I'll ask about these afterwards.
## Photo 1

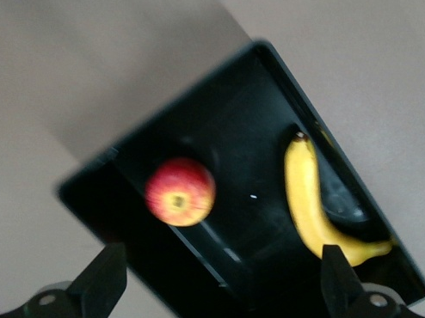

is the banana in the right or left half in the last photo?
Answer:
Right
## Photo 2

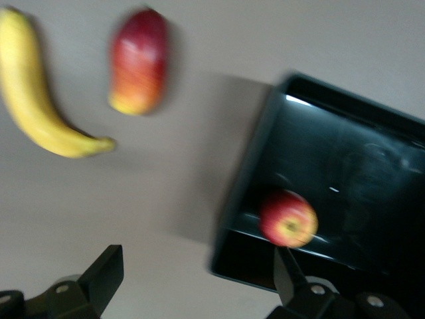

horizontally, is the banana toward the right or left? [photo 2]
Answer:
Left
